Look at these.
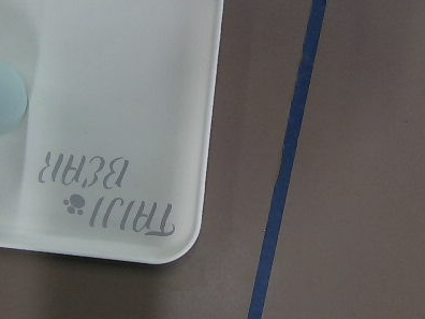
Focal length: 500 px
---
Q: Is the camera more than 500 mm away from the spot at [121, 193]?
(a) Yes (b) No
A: b
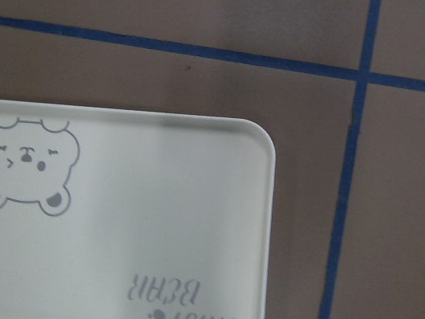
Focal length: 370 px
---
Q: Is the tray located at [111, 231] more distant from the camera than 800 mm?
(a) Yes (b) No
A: b
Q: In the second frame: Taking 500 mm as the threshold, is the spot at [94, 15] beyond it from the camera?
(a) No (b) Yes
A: a
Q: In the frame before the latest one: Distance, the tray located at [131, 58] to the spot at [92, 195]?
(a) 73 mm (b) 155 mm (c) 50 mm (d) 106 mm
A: d
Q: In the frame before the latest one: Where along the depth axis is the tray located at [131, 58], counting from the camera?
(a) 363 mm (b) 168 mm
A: a
